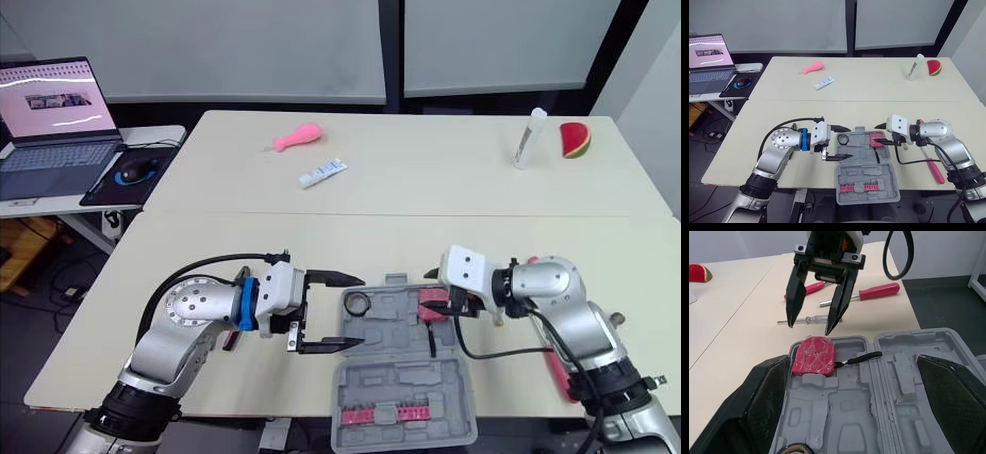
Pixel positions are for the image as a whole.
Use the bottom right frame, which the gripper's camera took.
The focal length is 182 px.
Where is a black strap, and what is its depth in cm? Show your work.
Pixel: (858, 359)
Opposite edges: (834, 365), (881, 353)
Size in the image = √((881 - 834)² + (365 - 353)²) = 49 px
True size ≈ 6.7 cm
Distance from the camera = focal length · true size / size in the image = 182 · 6.7 / 49 = 24.9 cm
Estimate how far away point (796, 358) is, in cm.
26.6
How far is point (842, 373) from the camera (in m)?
0.251
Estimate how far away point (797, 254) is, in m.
0.193
